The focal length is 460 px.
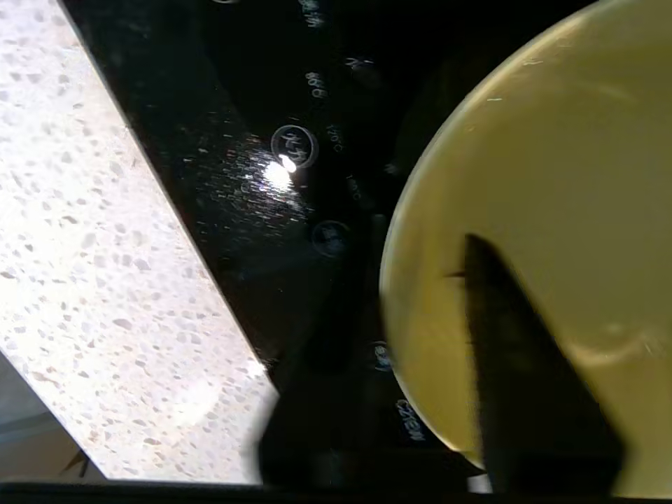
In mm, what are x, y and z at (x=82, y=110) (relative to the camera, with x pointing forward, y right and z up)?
(150, -79, 44)

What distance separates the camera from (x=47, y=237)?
166 mm

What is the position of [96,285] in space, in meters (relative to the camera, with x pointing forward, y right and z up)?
(0.172, -0.086, -0.012)

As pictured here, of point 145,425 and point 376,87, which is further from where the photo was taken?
point 145,425

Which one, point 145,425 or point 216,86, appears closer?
point 216,86

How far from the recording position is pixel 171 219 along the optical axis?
0.16 m

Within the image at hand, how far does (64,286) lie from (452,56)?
15.6 cm

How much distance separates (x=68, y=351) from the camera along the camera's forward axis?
0.599ft

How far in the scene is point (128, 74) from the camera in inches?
5.66

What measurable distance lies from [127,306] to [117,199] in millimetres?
40

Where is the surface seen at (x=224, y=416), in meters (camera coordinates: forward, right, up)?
(0.198, -0.047, -0.071)

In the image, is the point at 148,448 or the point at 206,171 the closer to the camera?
the point at 206,171

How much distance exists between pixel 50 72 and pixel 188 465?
0.17m

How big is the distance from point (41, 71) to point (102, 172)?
0.109ft

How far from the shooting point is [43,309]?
0.577 feet

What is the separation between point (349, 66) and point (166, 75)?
0.183 ft

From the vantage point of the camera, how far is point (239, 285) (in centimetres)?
17.0

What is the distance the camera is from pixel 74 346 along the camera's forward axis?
0.597 feet

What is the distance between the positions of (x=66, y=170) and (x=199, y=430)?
116 mm

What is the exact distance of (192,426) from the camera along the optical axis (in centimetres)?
20.0

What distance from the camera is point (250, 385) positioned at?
0.19 meters
